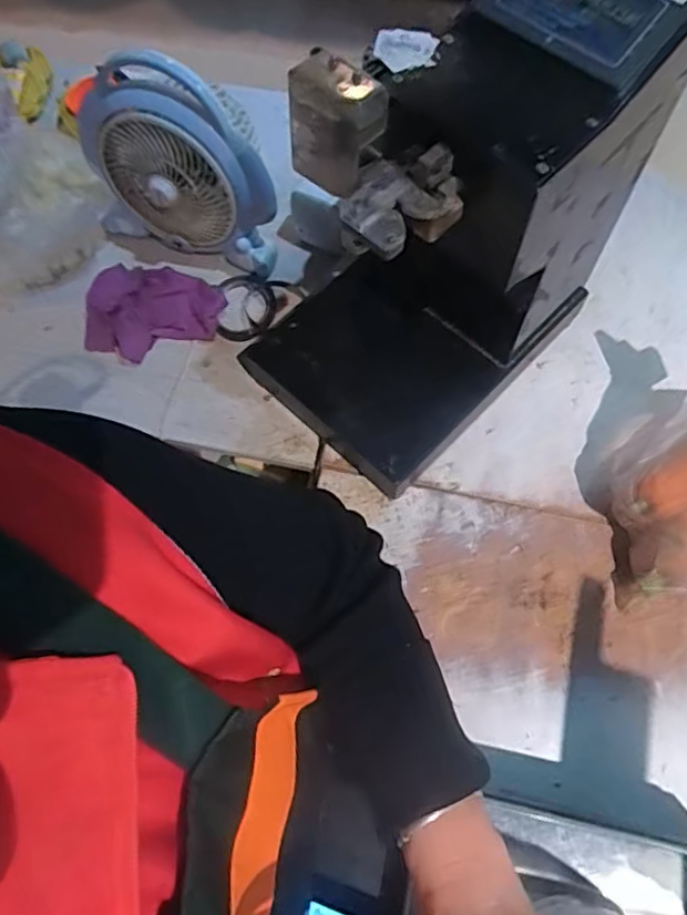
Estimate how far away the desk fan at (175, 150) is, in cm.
80.9
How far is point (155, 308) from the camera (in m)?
0.840
